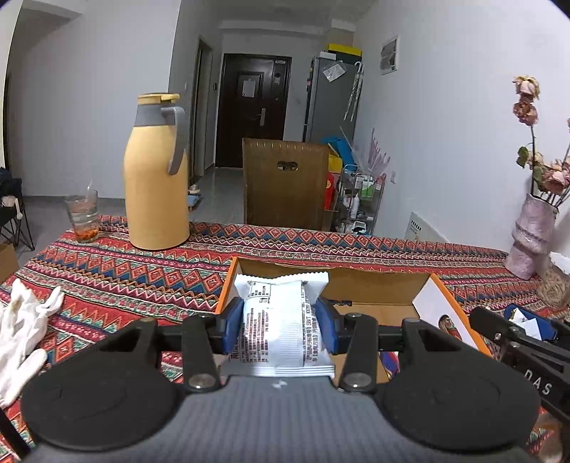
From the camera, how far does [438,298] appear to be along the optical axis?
35.7 centimetres

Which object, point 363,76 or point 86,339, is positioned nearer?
point 86,339

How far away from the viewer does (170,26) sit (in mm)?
1819

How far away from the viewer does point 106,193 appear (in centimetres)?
254.5

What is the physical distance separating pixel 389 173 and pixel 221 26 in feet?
12.23

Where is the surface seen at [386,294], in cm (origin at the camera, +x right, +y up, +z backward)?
(17.3, -9.3, -41.0)

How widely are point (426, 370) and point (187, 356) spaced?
69 millimetres

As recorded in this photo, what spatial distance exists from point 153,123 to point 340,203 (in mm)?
1831

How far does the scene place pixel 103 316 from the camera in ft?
1.03

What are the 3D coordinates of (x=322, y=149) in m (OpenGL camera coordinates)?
(0.187, 0.398, -1.150)

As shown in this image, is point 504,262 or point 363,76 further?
point 363,76

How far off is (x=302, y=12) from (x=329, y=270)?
4.19 meters

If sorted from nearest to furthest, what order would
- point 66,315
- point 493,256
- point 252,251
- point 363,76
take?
1. point 66,315
2. point 252,251
3. point 493,256
4. point 363,76

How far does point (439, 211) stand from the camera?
1231mm

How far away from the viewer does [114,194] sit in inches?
100.71

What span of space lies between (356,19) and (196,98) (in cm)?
241.9

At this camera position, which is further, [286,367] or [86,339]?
[86,339]

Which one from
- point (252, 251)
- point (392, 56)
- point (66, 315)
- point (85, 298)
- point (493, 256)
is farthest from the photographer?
point (392, 56)

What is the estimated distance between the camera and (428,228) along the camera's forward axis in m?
1.32

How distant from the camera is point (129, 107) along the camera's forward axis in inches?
85.06

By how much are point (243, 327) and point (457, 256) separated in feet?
2.32

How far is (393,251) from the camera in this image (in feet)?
1.99

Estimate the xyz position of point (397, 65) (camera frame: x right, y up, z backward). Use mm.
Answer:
(913, 1358, -1634)
